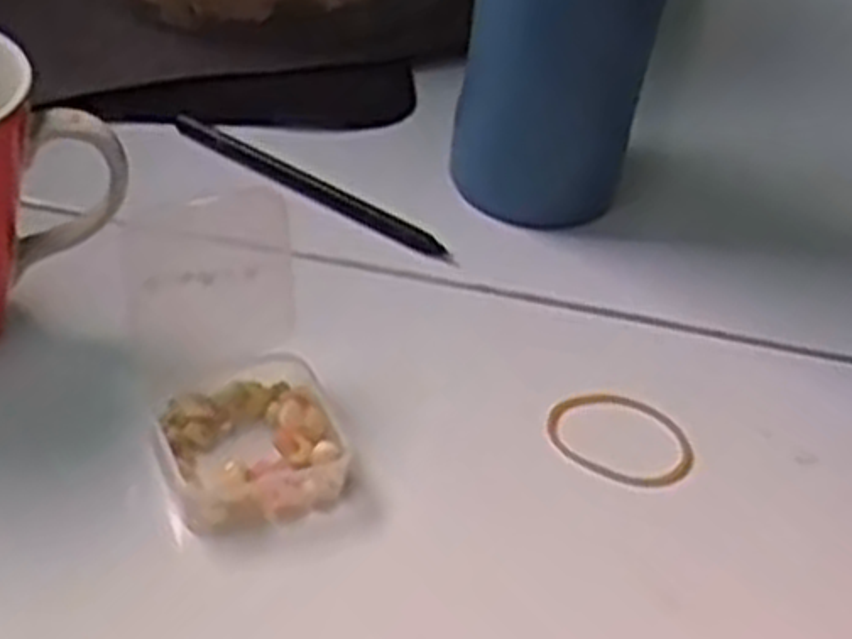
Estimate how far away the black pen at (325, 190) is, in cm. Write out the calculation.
Opposite edges: (173, 119), (450, 257)
Physical span across the view ≈ 12.7 cm
Apparent span = √((450 − 173)² + (257 − 119)²) = 309 px
Focal length ≈ 1290 px
Distance = focal length × physical span ÷ apparent span = 1290 × 12.7 ÷ 309 = 53.0 cm
